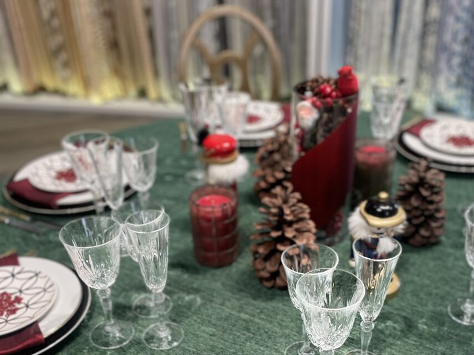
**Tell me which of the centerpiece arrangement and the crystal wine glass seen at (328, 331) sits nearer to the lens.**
The crystal wine glass.

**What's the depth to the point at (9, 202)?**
6.0 feet.

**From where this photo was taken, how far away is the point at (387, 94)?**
5.9 feet.

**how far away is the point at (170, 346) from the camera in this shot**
4.6 feet.

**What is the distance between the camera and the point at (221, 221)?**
5.1 feet.

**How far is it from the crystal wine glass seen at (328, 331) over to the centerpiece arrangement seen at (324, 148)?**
1.6 feet.

